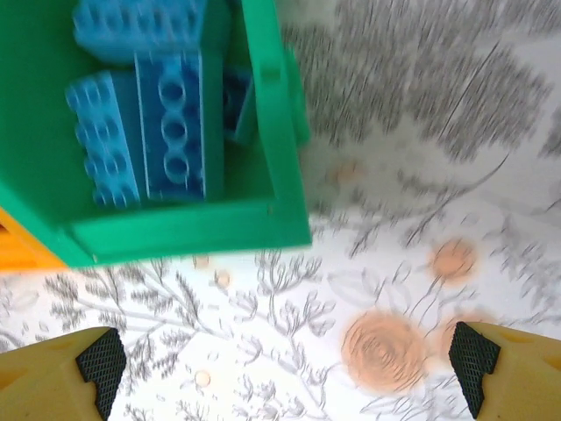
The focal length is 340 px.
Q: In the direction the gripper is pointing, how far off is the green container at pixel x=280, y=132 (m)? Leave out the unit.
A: 0.044
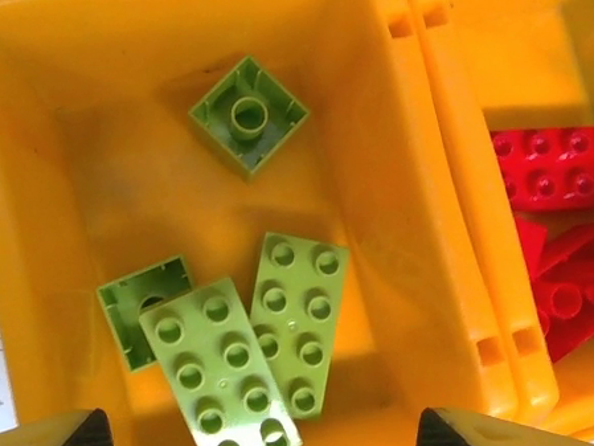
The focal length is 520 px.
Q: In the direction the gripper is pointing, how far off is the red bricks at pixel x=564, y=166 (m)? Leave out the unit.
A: 0.122
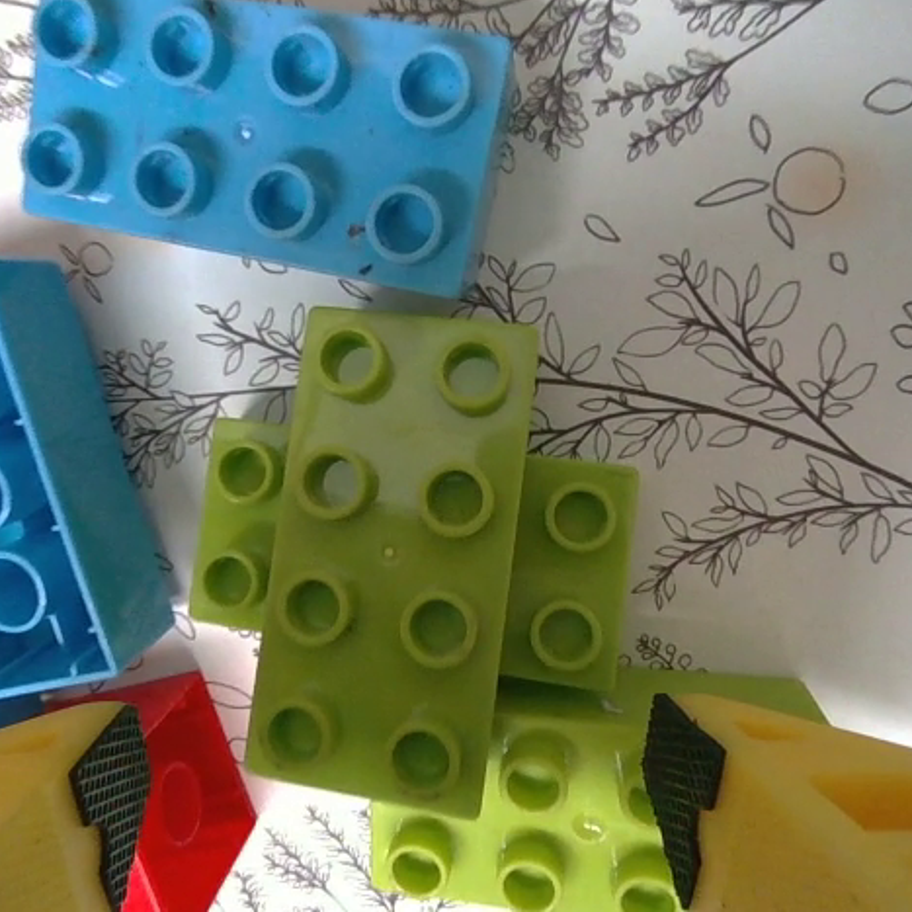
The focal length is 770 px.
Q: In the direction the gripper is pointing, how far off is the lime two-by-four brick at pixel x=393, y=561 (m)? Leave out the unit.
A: 0.013
